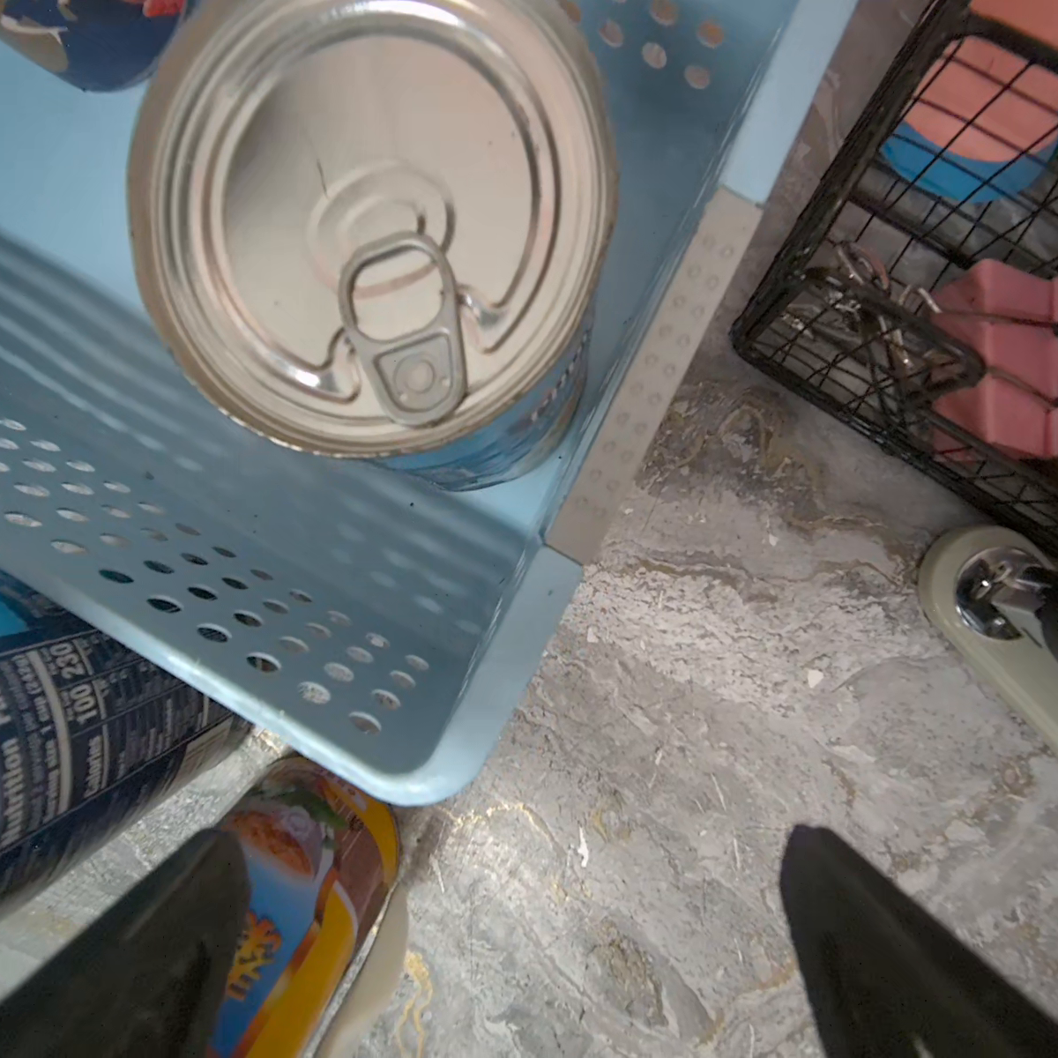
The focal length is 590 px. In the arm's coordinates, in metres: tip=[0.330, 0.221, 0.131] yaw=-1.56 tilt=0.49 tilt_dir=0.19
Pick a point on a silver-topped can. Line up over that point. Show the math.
Silver-topped can: pixel (373, 167)
Spot straight below the gripper: (558, 680)
Error right in the picture ≈ -0.029 m
Error up in the picture ≈ 0.110 m
Picture right, in the arm's axes = (cos(yaw), sin(yaw)) = (cos(-1.56), sin(-1.56)) = (0.011, -1.000)
Picture up, in the arm's axes = (-sin(yaw), cos(yaw)) = (1.000, 0.011)
Move = error right · picture right + error up · picture up = -0.029 · (0.011, -1.000) + 0.110 · (1.000, 0.011) = (0.110, 0.030) m
Goal = tip + move = (0.330, 0.221) + (0.110, 0.030) = (0.440, 0.251) m
Distance to move = √(0.110² + 0.030²) = 0.114 m
Lined up already (within 0.02 m)? 0.114 ≥ 0.02, so no
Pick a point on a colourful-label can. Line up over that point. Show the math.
Colourful-label can: pixel (320, 839)
Spot straight below the gripper: (558, 680)
Error right in the picture ≈ -0.071 m
Error up in the picture ≈ -0.039 m
Picture right, in the arm's axes = (cos(yaw), sin(yaw)) = (cos(-1.56), sin(-1.56)) = (0.011, -1.000)
Picture up, in the arm's axes = (-sin(yaw), cos(yaw)) = (1.000, 0.011)
Move = error right · picture right + error up · picture up = -0.071 · (0.011, -1.000) + (-0.039) · (1.000, 0.011) = (-0.040, 0.071) m
Goal = tip + move = (0.330, 0.221) + (-0.040, 0.071) = (0.290, 0.292) m
Distance to move = √((-0.040)² + 0.071²) = 0.081 m
Lined up already (within 0.02 m)? 0.081 ≥ 0.02, so no
